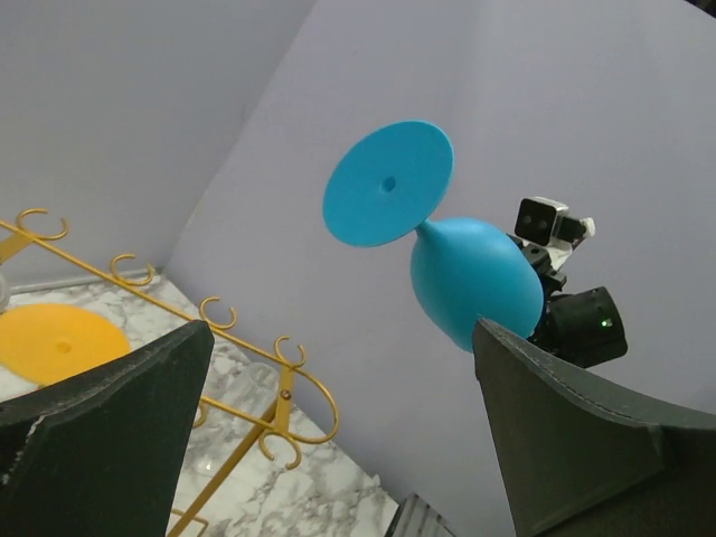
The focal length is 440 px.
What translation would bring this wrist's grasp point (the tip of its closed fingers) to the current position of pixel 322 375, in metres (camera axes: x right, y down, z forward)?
(-0.075, 0.194, 0.772)

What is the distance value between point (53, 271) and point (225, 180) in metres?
0.366

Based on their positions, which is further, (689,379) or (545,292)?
(689,379)

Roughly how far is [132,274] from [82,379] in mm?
940

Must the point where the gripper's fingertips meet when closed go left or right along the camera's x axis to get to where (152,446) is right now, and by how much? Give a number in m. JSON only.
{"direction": "left", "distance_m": 0.045}

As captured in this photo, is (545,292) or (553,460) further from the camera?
(545,292)

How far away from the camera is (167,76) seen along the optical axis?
676mm

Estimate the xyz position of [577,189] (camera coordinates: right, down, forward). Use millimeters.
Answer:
(349, -136, 705)

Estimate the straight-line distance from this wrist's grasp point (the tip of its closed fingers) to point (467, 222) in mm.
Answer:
157

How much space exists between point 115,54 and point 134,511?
0.662 metres

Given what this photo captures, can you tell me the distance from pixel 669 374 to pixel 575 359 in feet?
1.388

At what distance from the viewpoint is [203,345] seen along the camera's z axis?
0.142 m

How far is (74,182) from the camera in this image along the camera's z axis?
2.226ft

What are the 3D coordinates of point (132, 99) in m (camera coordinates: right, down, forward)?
(-0.346, -0.264, 0.655)

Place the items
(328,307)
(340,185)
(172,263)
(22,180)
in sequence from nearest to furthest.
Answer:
1. (340,185)
2. (22,180)
3. (328,307)
4. (172,263)

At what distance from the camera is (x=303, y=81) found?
2.778 ft

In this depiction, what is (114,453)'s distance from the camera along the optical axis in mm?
91

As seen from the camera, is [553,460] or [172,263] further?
[172,263]

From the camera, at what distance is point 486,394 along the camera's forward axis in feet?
0.447

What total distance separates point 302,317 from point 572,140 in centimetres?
59.7

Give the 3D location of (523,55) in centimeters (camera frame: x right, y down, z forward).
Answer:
(26.1, -35.4, 70.4)

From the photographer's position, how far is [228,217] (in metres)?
0.957

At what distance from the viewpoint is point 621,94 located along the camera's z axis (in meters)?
0.663

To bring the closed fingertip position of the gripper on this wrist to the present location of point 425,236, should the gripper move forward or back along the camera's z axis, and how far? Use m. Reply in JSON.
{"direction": "forward", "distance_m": 0.111}

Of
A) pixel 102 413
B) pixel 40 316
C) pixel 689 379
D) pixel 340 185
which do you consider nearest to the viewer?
pixel 102 413

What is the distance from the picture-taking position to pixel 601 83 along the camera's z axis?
0.671 meters

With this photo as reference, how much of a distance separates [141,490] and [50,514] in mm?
31
